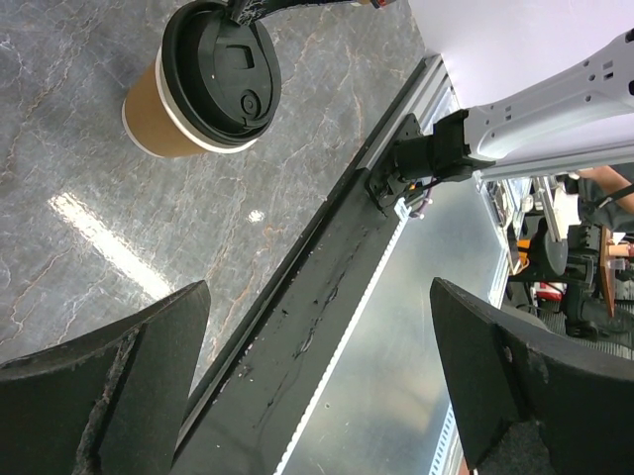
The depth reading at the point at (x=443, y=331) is 132 mm.
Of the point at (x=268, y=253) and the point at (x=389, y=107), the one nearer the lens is the point at (x=268, y=253).
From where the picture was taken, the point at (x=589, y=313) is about 3550 mm away.
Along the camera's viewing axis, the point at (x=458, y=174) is 532 mm out.
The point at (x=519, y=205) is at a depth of 1107 mm.
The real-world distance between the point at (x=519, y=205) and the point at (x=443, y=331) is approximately 1113 mm.
